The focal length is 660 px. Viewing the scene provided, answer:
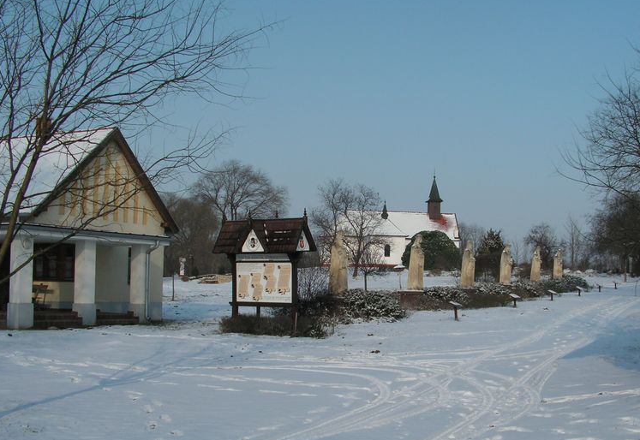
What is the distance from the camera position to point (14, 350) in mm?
14131

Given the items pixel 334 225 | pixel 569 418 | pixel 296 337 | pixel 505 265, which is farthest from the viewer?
pixel 334 225

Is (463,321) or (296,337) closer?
(296,337)

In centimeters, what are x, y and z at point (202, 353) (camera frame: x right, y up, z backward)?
(-266, -304, -1501)

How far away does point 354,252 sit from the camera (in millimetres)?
56906

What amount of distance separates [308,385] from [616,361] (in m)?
6.95

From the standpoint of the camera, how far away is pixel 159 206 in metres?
23.3

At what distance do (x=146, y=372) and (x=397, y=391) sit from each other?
4.73 meters

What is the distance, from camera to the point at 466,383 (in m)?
12.0

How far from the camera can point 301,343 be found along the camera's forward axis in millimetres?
17311

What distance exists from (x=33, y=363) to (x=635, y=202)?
11.2 metres

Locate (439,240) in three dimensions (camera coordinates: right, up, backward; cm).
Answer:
(1168, -205, -6468)

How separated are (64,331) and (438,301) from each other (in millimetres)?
17444

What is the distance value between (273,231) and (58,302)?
26.7 feet

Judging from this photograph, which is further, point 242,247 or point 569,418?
point 242,247

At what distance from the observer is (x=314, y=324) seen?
1899 cm

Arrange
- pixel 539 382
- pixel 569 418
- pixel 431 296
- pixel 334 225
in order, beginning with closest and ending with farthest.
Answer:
pixel 569 418 → pixel 539 382 → pixel 431 296 → pixel 334 225

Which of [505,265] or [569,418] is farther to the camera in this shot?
[505,265]

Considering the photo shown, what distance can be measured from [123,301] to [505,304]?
18451mm

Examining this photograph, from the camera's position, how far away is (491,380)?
12.2m

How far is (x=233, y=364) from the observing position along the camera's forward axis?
13.6m

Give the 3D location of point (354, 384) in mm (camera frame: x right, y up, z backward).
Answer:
(597, -2877, -11573)

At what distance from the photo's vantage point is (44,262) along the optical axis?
2234 cm
